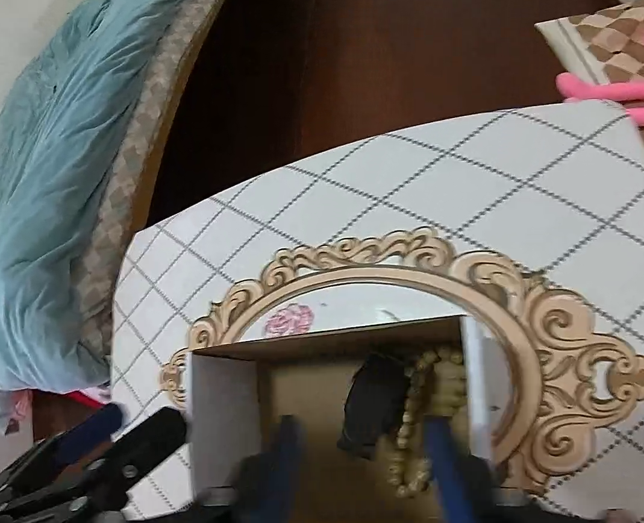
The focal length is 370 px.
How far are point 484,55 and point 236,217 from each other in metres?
0.842

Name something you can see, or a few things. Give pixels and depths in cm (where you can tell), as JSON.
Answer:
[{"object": "open cardboard box", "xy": [221, 403], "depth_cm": 23.6}, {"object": "beige bead string", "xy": [414, 428]}, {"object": "table", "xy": [576, 175], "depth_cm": 20.7}, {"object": "ornate oval mirror", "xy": [540, 343]}, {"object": "blue quilt", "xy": [46, 181]}]

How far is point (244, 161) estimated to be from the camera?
1.074 m

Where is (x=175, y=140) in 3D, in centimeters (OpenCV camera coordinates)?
(-57.6, -49.5, 133.6)

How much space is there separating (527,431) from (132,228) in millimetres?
645

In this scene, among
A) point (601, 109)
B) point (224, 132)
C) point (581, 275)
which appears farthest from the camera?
point (224, 132)

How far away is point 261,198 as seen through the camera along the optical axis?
1.113ft

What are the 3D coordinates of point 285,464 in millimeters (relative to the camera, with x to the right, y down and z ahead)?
(-12, 57, 94)

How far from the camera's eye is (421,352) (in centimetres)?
21.5

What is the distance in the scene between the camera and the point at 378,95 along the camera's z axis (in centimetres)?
91.5

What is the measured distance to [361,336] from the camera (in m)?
0.190

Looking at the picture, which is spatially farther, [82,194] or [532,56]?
[532,56]

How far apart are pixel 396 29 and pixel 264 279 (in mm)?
1046

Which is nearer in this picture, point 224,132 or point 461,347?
point 461,347

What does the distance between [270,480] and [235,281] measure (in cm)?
25.2

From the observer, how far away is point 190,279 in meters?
0.357

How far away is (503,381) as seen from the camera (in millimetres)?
192

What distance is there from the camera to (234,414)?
245 mm
